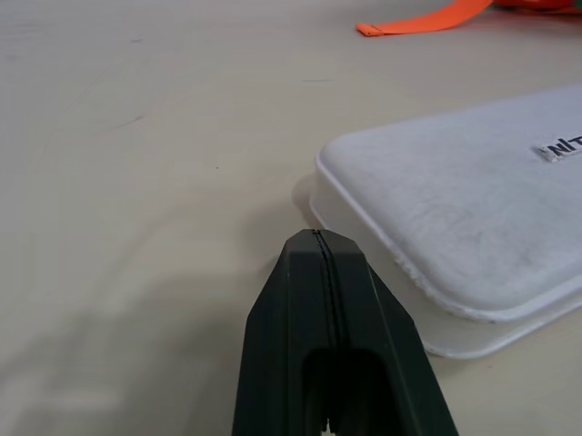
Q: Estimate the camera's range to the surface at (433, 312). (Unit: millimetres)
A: Its depth is about 89 mm.
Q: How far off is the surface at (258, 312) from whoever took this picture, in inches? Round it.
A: That's 3 in.
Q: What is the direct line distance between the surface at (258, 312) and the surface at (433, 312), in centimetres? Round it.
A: roughly 5 cm
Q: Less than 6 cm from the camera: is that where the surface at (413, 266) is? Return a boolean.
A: false
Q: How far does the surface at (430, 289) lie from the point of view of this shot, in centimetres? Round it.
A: Estimated at 8 cm.
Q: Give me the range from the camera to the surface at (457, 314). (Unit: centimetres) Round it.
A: 8 cm from the camera.
